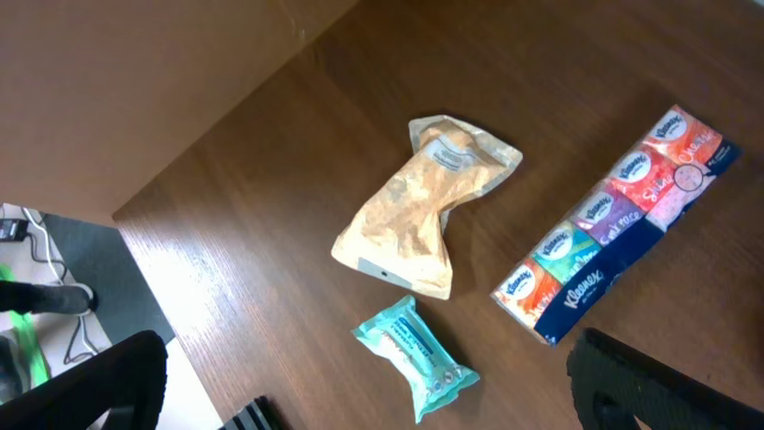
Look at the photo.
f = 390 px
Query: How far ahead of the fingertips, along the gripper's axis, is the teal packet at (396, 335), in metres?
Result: 0.240 m.
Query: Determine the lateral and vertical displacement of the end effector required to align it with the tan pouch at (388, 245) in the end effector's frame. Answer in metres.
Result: Go 0.007 m right and 0.152 m down.
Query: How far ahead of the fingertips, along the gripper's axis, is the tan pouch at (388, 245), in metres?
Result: 0.311 m.
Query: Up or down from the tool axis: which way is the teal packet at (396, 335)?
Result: Go down.
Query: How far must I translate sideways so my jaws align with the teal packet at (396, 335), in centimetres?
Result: My estimate is 1.5 cm right.
